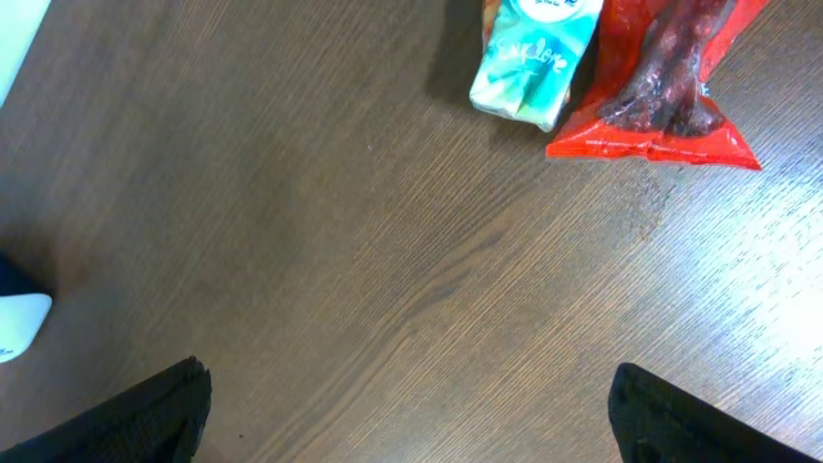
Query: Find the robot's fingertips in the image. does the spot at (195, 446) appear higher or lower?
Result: lower
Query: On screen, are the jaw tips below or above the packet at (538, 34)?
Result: below
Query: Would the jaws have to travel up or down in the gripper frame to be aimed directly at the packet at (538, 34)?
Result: up
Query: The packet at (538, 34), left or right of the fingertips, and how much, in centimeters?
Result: right: 7.2cm
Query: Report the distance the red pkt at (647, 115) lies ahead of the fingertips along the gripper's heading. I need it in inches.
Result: 6.1in
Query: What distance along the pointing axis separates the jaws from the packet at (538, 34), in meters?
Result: 0.186m
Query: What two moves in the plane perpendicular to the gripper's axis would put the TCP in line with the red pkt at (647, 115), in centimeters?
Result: right: 12.7cm, then up: 3.5cm
